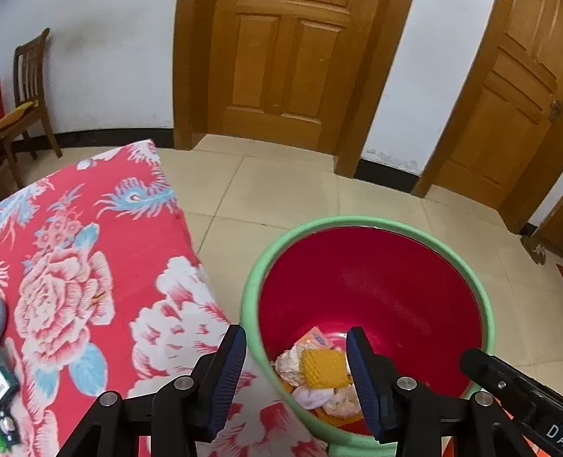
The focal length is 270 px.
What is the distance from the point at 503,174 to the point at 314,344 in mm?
1796

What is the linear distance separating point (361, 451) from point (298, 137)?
4.900ft

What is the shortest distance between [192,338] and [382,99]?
4.018ft

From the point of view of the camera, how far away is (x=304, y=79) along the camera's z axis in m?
1.232

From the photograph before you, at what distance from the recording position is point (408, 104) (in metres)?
1.038

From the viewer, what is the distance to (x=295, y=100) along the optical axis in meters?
1.325

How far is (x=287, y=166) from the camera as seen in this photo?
1.347 meters

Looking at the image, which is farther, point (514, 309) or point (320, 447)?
point (514, 309)

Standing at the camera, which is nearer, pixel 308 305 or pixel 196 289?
pixel 196 289

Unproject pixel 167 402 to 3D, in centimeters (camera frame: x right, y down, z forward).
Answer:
(-3.5, 5.0, 6.1)

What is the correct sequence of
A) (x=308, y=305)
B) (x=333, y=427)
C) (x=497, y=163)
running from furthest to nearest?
(x=497, y=163) > (x=308, y=305) > (x=333, y=427)

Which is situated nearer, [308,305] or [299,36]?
[308,305]

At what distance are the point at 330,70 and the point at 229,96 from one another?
55.5 centimetres

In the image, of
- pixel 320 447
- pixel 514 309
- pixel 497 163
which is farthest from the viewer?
pixel 497 163

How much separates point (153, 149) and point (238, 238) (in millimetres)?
653

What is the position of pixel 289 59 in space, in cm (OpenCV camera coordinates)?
(2.5, -87.3, 116.5)

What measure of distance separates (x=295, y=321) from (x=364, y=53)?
1.289 meters

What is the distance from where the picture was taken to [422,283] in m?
0.300

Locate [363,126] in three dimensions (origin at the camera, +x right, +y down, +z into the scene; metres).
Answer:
(0.376, -0.491, 1.155)

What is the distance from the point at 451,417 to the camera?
0.171 ft

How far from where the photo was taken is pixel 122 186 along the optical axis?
0.852 ft

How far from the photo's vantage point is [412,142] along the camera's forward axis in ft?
3.837

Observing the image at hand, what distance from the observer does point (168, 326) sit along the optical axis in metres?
0.159
